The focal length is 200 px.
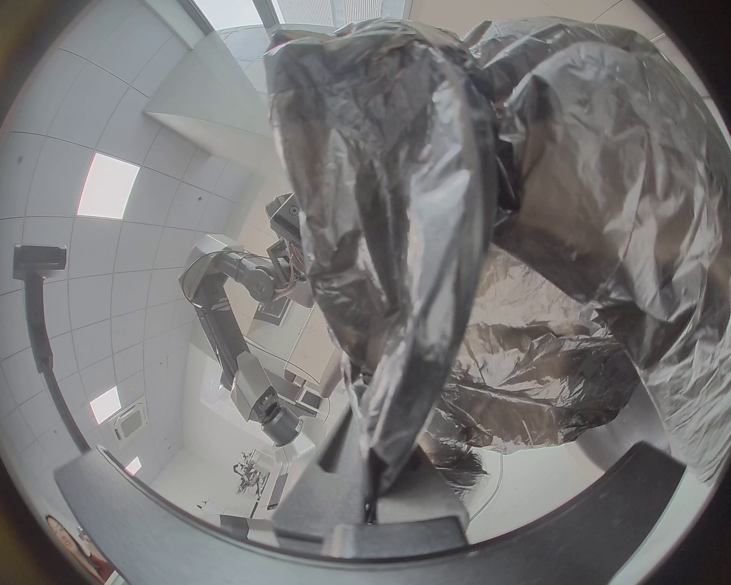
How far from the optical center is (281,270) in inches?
11.01

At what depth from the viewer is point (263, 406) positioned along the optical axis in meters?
0.389

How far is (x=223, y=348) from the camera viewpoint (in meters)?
0.369

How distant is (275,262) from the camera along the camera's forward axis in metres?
0.280

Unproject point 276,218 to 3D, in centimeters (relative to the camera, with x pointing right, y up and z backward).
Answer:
(-8.4, 7.2, -17.3)

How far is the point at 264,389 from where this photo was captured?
1.329ft

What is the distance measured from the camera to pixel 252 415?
0.371 metres

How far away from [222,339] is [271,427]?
230 millimetres

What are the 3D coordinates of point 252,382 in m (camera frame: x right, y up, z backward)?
(-0.256, -0.201, -0.390)

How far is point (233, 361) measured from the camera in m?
0.381

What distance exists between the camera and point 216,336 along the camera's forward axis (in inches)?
14.26

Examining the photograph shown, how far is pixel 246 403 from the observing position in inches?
14.54

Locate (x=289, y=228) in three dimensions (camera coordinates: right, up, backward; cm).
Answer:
(-7.2, 6.3, -17.8)
